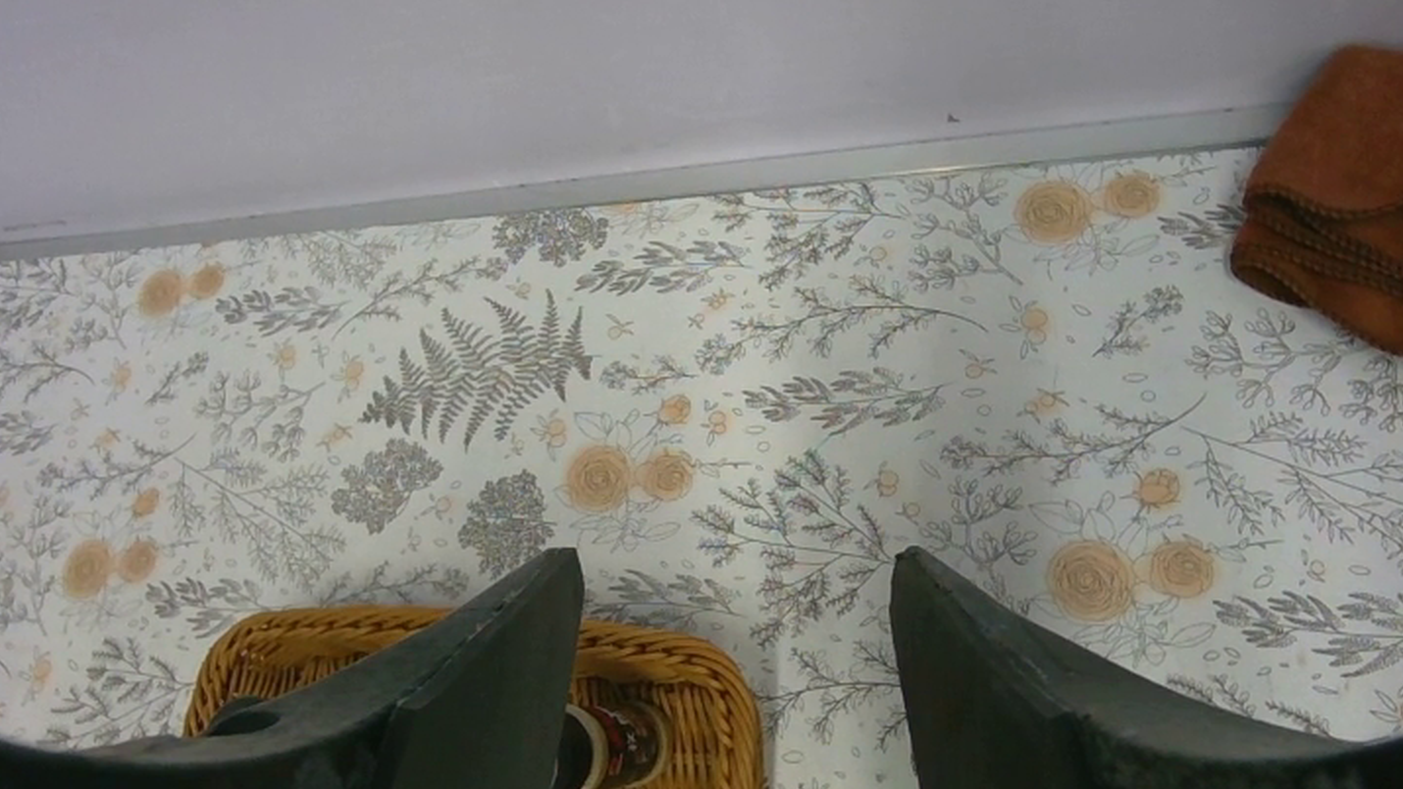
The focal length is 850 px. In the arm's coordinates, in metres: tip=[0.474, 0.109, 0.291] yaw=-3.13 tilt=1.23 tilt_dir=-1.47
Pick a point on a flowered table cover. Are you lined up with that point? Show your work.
Flowered table cover: pixel (736, 389)
Where the gripper would land if it went straight down: (881, 686)
Offset right in the picture ≈ -0.071 m
Offset up in the picture ≈ 0.163 m
Picture right, in the arm's axes = (cos(yaw), sin(yaw)) = (cos(-3.13), sin(-3.13)) = (-1.000, -0.012)
Picture up, in the arm's axes = (-sin(yaw), cos(yaw)) = (0.012, -1.000)
Move = offset right * picture right + offset up * picture up = -0.071 * (-1.000, -0.012) + 0.163 * (0.012, -1.000) = (0.073, -0.162) m
Goal = tip + move = (0.474, 0.109) + (0.073, -0.162) = (0.547, -0.053) m
Length of the move = sqrt(0.073^2 + (-0.162)^2) = 0.178 m
Lined up (within 0.02 m)? 0.178 >= 0.02, so no
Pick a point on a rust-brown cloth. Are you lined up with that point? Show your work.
Rust-brown cloth: pixel (1402, 201)
Where the gripper would land if it went straight down: (881, 686)
Offset right in the picture ≈ 0.244 m
Offset up in the picture ≈ 0.197 m
Picture right, in the arm's axes = (cos(yaw), sin(yaw)) = (cos(-3.13), sin(-3.13)) = (-1.000, -0.012)
Picture up, in the arm's axes = (-sin(yaw), cos(yaw)) = (0.012, -1.000)
Move = offset right * picture right + offset up * picture up = 0.244 * (-1.000, -0.012) + 0.197 * (0.012, -1.000) = (-0.242, -0.200) m
Goal = tip + move = (0.474, 0.109) + (-0.242, -0.200) = (0.232, -0.091) m
Length of the move = sqrt((-0.242)^2 + (-0.200)^2) = 0.314 m
Lined up (within 0.02 m)? 0.314 >= 0.02, so no
